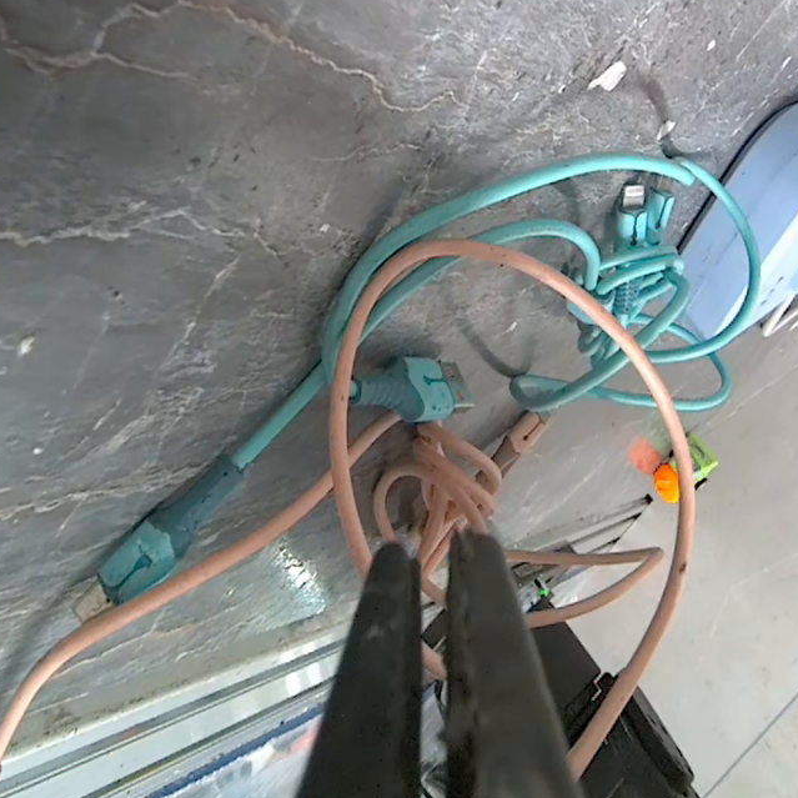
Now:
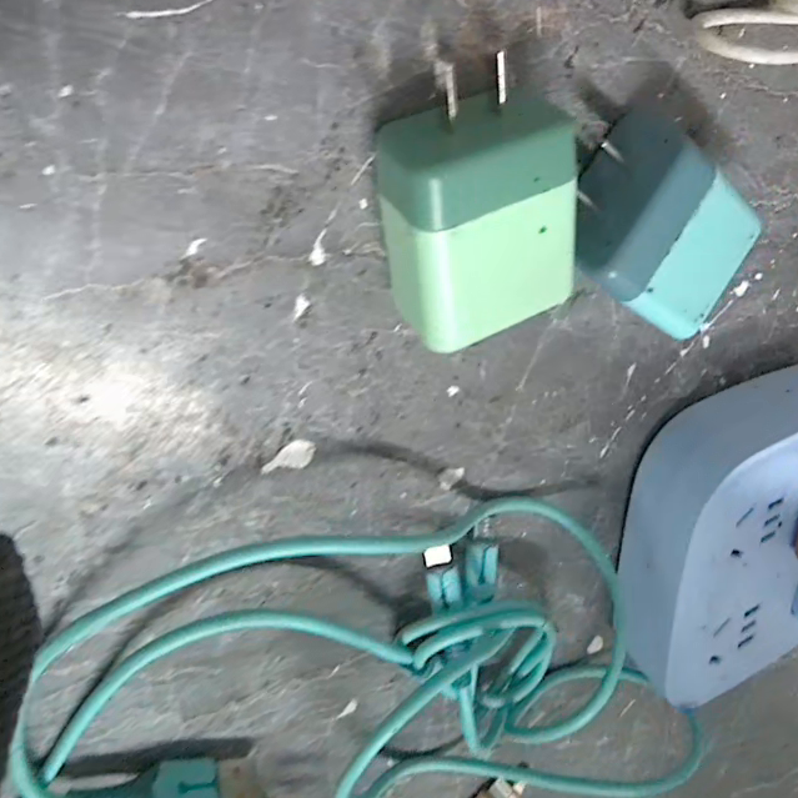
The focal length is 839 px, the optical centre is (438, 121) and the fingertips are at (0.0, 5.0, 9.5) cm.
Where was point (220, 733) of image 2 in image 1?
[441, 338]
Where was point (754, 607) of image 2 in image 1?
[782, 277]
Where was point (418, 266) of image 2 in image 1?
out of view
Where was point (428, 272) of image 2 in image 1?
out of view
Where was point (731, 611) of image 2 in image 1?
[775, 277]
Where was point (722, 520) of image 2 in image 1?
out of view
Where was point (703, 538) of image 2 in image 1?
out of view
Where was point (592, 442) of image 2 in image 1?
[736, 121]
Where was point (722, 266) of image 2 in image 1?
out of view
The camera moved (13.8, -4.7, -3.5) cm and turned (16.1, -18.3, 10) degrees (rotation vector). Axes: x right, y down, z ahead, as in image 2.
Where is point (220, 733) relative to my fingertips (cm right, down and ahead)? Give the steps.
Same point in image 1: (441, 338)
Lens distortion: small
Corrected for the turn = (441, 338) rotated by (-16.1, 18.3, -10) degrees = (809, 612)
Disparity in x = 809 - 220 = 589 px
Pixels from centre = 809 - 438 = 371 px
Depth = (focal length * move right - pixels from centre * move ahead) / disparity = (839 * 13.8 - 371 * (-3.5)) / 589 = (11578.2 - (-1298.5)) / 589 = 12876.7 / 589 = 21.9 cm
Right of the camera: about -5.7 cm
Down from the camera: about 15.0 cm
From the fingertips = (right, down, depth) - fingertips = (-5.7, 15.0, 21.9) - (0.0, 5.0, 9.5) = (-5.7, 10.0, 12.4) cm
Between the fingers? no
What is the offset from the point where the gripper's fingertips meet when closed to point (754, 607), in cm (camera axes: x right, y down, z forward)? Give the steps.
Same point in image 1: (782, 277)
Lens distortion: small
Corrected for the turn = (782, 277) rotated by (-16.1, 18.3, -10) degrees = (1277, 499)
Disparity in x = 1277 - 754 = 523 px
Pixels from centre = 1277 - 438 = 839 px
Depth = (focal length * move right - pixels from centre * move ahead) / disparity = (839 * 13.8 - 839 * (-3.5)) / 523 = (11578.2 - (-2936.5)) / 523 = 14514.7 / 523 = 27.8 cm
Right of the camera: about 10.5 cm
Down from the camera: about 15.2 cm
From the fingertips = (right, down, depth) - fingertips = (10.5, 15.2, 27.8) - (0.0, 5.0, 9.5) = (10.5, 10.2, 18.3) cm
Between the fingers? no
